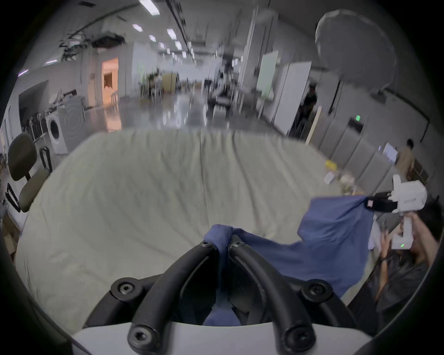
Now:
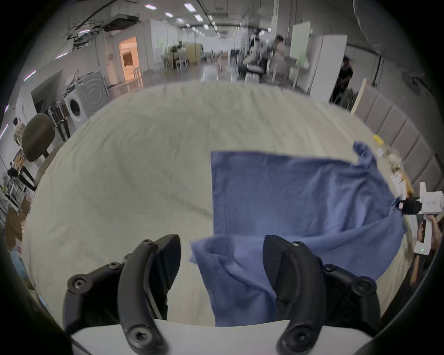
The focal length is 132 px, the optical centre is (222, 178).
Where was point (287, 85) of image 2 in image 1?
[253, 114]
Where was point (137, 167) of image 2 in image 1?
[115, 215]
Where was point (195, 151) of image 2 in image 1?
[151, 206]
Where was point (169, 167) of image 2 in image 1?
[135, 217]
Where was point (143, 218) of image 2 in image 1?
[122, 248]
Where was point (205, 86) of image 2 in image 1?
[167, 135]
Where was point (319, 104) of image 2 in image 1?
[269, 142]
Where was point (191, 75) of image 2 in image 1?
[164, 105]
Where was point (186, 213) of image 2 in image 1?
[145, 245]
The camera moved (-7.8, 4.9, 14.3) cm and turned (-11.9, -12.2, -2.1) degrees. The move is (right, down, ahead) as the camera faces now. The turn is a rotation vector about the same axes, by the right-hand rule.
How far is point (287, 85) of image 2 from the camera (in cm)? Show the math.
Same point in image 1: (253, 114)
Lens distortion: too large to triangulate
Estimated depth ≈ 286.5 cm
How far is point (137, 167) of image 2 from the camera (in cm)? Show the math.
Same point in image 1: (115, 215)
Lens distortion: too large to triangulate
Estimated depth ≈ 21.9 cm
